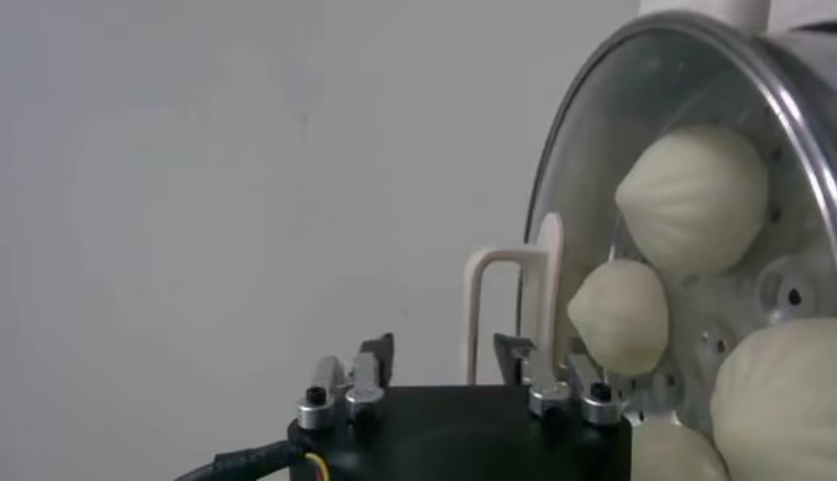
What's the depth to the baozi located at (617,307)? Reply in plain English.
Estimated at 26.9 cm.
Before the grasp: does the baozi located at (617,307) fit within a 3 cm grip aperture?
no
